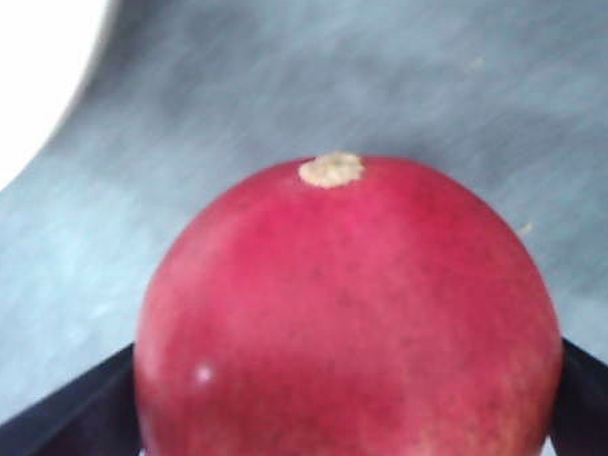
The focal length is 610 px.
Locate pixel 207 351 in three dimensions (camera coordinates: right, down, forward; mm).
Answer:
(-13, 17, 87)

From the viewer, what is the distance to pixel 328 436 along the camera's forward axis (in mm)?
79

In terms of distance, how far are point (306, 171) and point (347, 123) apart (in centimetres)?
4.6

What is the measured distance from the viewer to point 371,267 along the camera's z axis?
8.5 cm

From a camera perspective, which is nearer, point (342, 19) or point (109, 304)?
point (342, 19)

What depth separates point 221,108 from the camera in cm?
15.0

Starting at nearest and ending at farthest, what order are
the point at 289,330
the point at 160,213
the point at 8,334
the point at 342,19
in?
1. the point at 289,330
2. the point at 342,19
3. the point at 160,213
4. the point at 8,334

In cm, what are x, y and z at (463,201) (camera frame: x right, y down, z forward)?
(2.6, -0.4, 9.8)

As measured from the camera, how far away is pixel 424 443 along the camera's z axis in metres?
0.08

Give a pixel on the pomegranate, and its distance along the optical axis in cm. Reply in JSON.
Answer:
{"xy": [349, 345], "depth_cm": 8.1}

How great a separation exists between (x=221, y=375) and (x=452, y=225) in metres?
0.04

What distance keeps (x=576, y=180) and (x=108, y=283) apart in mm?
126

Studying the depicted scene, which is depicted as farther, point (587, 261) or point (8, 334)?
point (8, 334)

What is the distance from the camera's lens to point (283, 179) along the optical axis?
0.10 metres

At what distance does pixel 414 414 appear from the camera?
0.259 ft

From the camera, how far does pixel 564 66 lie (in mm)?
126

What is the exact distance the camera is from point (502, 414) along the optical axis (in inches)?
3.28

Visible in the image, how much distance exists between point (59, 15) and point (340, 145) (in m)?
0.07
